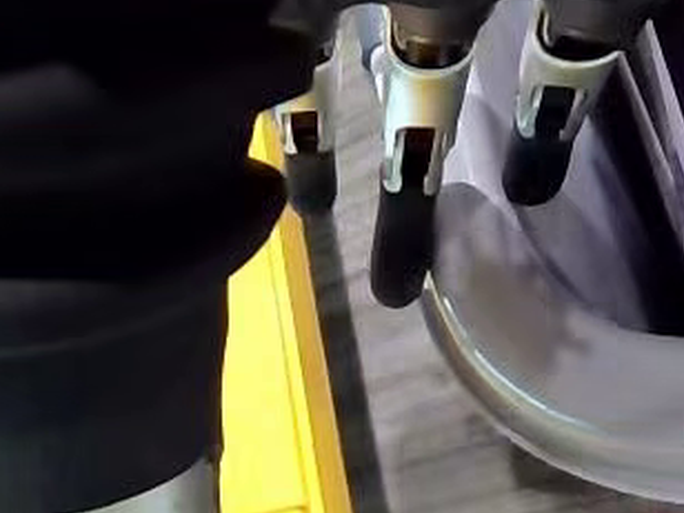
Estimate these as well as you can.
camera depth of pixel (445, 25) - 123 mm
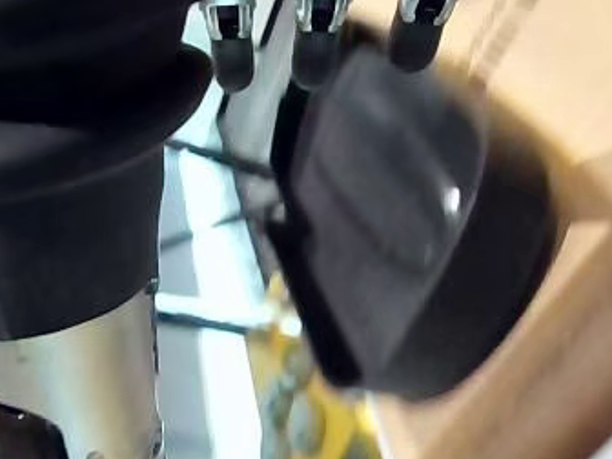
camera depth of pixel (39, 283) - 59 mm
